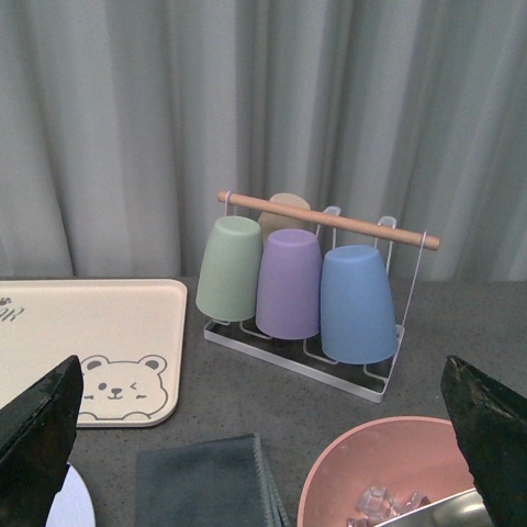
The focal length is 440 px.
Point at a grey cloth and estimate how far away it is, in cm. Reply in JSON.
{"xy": [213, 483], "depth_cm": 38.0}
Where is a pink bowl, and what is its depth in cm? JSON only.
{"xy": [401, 455], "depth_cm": 34.0}
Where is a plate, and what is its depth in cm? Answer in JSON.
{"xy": [71, 507], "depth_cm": 34.9}
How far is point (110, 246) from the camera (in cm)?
68.2
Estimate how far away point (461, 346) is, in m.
0.553
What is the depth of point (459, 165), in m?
0.620
